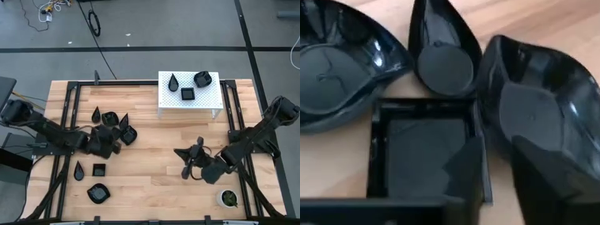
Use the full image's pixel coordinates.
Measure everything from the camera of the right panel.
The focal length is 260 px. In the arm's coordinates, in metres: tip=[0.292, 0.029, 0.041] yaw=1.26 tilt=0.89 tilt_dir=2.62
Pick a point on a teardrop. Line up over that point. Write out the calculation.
Teardrop: at (442, 47)
Where the gripper would land: (471, 178)
Offset right in the picture ~ -0.025 m
Offset up in the picture ~ 0.088 m
Picture right, in the arm's axes = (cos(yaw), sin(yaw)) = (cos(1.26), sin(1.26)) = (0.306, 0.952)
Picture up, in the arm's axes = (-sin(yaw), cos(yaw)) = (-0.952, 0.306)
Move = offset right * picture right + offset up * picture up = -0.025 * (0.306, 0.952) + 0.088 * (-0.952, 0.306) = (-0.091, 0.003) m
Target = tip + move = (0.292, 0.029) + (-0.091, 0.003) = (0.201, 0.032) m
Distance to move = sqrt((-0.091)**2 + 0.003**2) = 0.091 m
Already lined up (within 0.02 m)? 0.091 >= 0.02, so no
